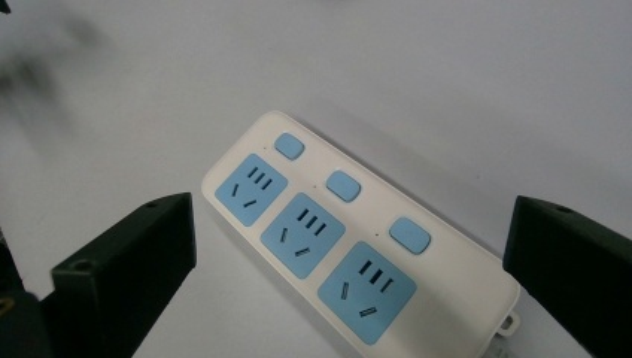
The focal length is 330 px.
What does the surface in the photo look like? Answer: A plain, pale grey surface
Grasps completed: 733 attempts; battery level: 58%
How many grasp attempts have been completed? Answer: 733 grasp attempts have been completed.
What's the z-distance of point (x=599, y=251) from the camera in meters? Leave out the unit. Answer: 0.066
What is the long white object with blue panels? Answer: It is a power strip with sockets and switches.
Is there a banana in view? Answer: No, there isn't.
What's the distance to the power strip @ (x=351, y=239) from the camera position in meters? Leave out the unit. Answer: 0.158
